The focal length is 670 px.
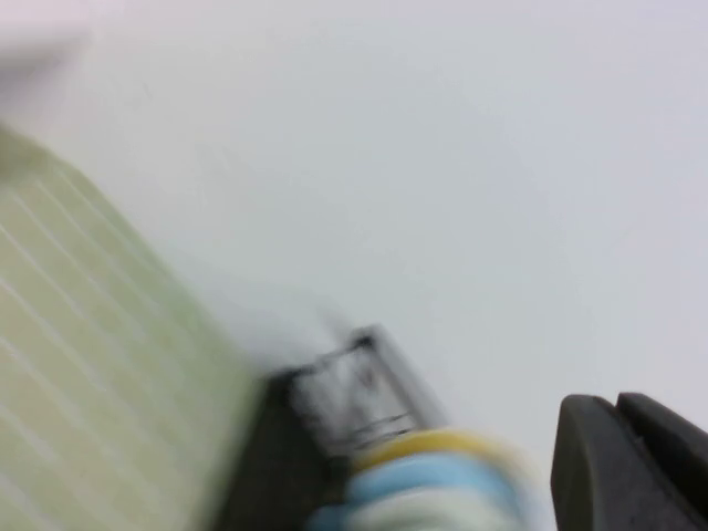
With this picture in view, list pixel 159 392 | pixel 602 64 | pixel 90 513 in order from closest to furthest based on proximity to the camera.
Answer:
pixel 90 513 → pixel 159 392 → pixel 602 64

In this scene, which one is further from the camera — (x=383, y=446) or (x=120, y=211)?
(x=120, y=211)

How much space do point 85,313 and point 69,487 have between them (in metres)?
0.154

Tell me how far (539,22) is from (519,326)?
0.299 m

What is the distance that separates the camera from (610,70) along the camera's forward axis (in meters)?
0.631

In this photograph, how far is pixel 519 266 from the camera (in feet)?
2.248

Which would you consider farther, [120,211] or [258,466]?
[120,211]

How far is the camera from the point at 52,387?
1.485 feet

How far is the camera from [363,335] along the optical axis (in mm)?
718

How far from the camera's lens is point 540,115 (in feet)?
2.118

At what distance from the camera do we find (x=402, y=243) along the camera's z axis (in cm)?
68.7

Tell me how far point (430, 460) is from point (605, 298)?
0.270 m

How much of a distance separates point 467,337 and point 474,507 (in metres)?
0.217

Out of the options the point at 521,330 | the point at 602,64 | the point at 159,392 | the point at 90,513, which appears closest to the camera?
the point at 90,513

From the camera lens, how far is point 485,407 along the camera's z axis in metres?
0.728

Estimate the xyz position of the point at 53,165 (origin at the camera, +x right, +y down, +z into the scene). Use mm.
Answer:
(-274, -100, 622)

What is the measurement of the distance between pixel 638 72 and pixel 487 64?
14.0 centimetres

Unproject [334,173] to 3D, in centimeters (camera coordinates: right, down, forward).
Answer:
(-1.5, -10.2, 67.2)

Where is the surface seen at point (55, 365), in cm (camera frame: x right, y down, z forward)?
(-20.4, 6.4, 46.7)

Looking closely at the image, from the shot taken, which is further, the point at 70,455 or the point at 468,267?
the point at 468,267

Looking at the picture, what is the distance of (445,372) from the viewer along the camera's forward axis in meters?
0.720

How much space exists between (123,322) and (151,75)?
10.00 inches

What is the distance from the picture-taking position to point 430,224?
2.230 feet
